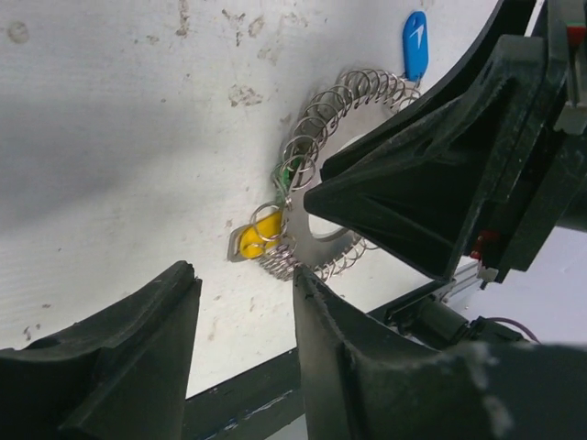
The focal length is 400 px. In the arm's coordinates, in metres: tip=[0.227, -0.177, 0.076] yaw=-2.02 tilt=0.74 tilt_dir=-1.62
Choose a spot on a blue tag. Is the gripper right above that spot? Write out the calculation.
Blue tag: pixel (416, 31)
Spot straight below the gripper: (154, 195)
Error right in the picture ≈ 0.194 m
Error up in the picture ≈ 0.055 m
Picture right, in the arm's axes = (cos(yaw), sin(yaw)) = (cos(-2.02), sin(-2.02)) = (-0.434, -0.901)
Picture up, in the arm's axes = (-sin(yaw), cos(yaw)) = (0.901, -0.434)
Move = error right * picture right + error up * picture up = 0.194 * (-0.434, -0.901) + 0.055 * (0.901, -0.434) = (-0.035, -0.199) m
New position = tip + move = (0.227, -0.177) + (-0.035, -0.199) = (0.192, -0.376) m
Distance to move = sqrt((-0.035)^2 + (-0.199)^2) = 0.202 m
Lined up (within 0.02 m)? 0.202 >= 0.02, so no
